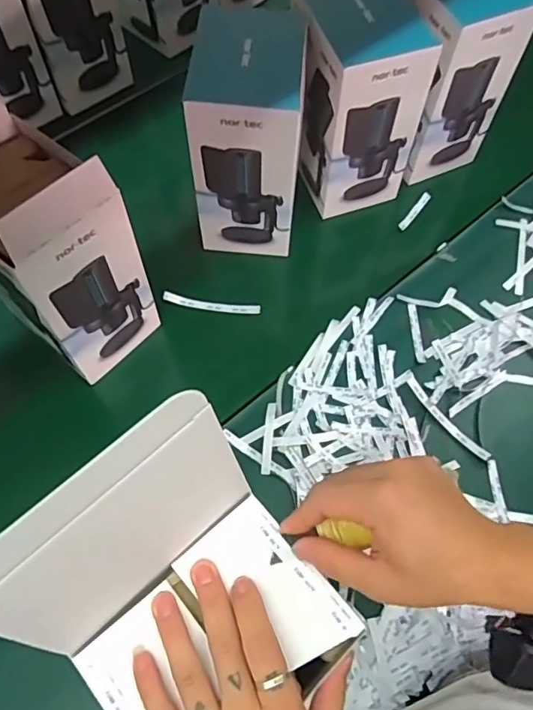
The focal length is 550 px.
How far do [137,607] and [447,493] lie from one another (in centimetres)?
20.4

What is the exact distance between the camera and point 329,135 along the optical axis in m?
0.65

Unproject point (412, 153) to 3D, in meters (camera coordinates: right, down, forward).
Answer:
(0.197, -0.272, 0.744)

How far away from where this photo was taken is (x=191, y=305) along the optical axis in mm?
711

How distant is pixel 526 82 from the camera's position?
1.22 metres

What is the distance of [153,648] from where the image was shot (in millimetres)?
325

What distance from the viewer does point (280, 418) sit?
620 mm

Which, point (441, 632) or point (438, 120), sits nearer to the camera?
point (441, 632)

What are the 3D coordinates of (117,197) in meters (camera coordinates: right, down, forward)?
(-0.130, -0.137, 0.487)

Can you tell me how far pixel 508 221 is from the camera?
0.77m

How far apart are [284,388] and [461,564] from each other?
14.60 inches

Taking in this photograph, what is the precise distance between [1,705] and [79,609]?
0.30m

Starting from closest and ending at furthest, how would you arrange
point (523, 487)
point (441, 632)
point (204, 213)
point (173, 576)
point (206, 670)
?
point (206, 670)
point (173, 576)
point (441, 632)
point (523, 487)
point (204, 213)

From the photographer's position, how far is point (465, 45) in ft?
2.02

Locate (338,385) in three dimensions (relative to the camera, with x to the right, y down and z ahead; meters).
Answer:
(0.086, 0.037, 0.652)

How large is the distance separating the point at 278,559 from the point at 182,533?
0.213ft

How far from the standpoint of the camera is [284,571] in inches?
13.59

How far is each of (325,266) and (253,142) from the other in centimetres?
33.3

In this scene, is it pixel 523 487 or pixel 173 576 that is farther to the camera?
pixel 523 487

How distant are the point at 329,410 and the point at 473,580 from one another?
34.9 cm

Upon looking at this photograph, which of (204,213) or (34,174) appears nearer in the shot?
(34,174)

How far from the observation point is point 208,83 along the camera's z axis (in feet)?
1.76

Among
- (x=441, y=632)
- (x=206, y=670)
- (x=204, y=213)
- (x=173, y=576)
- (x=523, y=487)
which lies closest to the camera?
(x=206, y=670)
